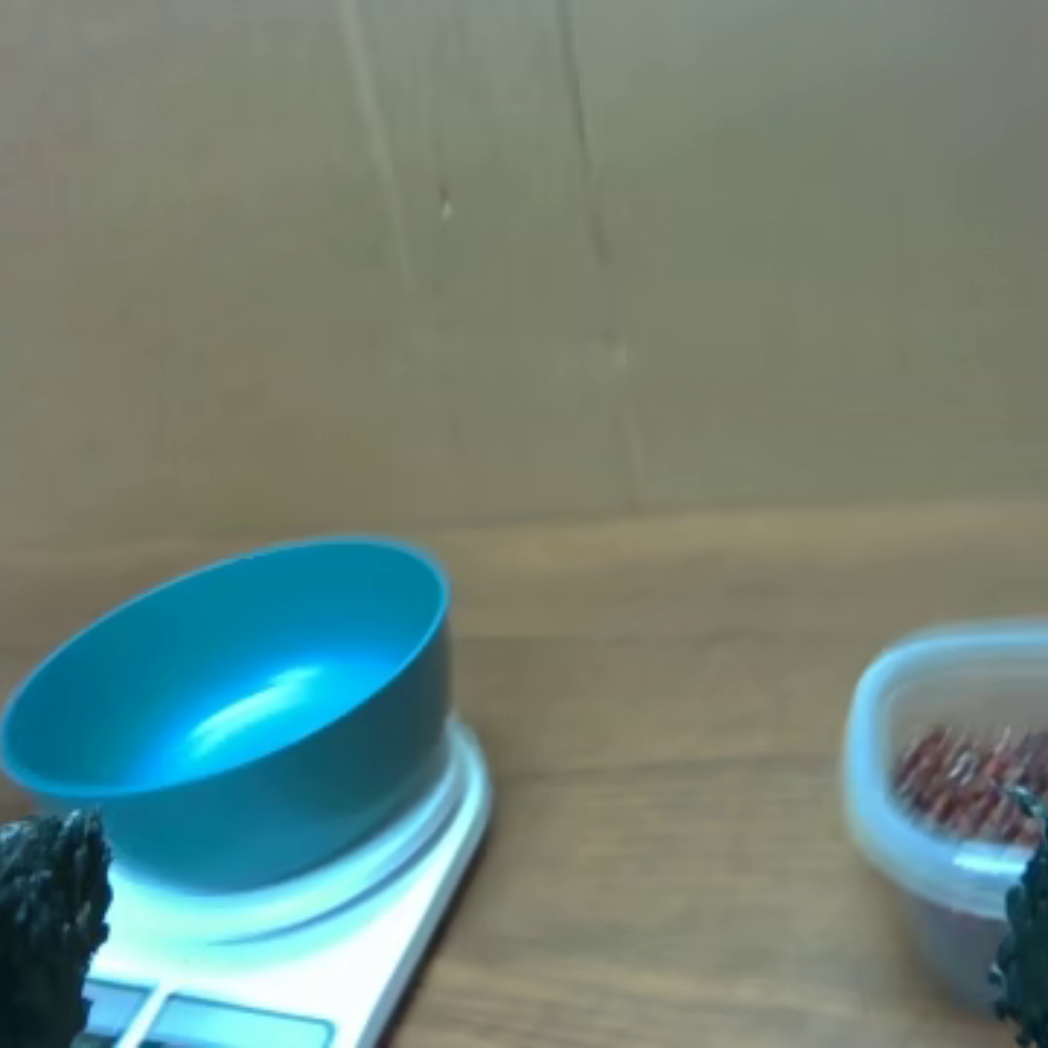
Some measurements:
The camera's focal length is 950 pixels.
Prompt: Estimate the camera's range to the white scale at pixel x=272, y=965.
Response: The white scale at pixel x=272, y=965 has a depth from the camera of 31.5 cm.

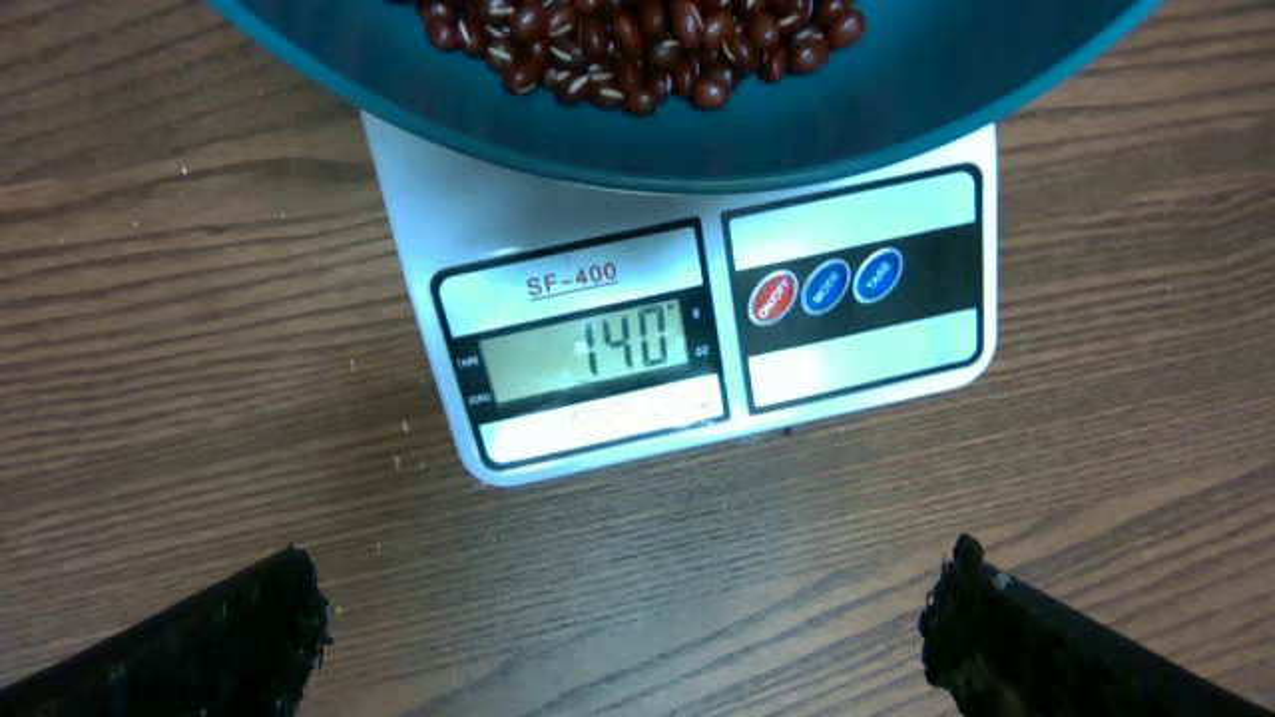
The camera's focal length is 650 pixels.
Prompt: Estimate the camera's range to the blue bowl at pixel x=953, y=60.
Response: The blue bowl at pixel x=953, y=60 has a depth from the camera of 10.4 cm.

